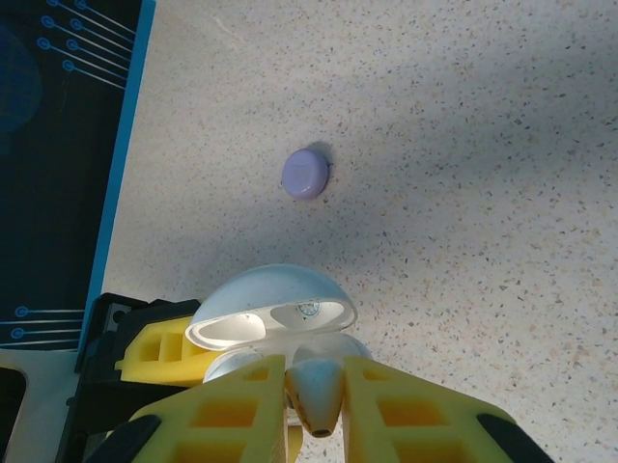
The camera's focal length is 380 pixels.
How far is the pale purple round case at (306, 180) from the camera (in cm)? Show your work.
Real span ~ 4.9 cm
Edge pixels: (306, 148), (306, 200)
Apparent span = 200 - 148 = 52 px
Depth = focal length * real span / apparent span = 380 * 4.9 / 52 = 35.8 cm
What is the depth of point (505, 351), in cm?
24.3
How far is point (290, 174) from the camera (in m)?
0.363
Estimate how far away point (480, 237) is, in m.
0.262
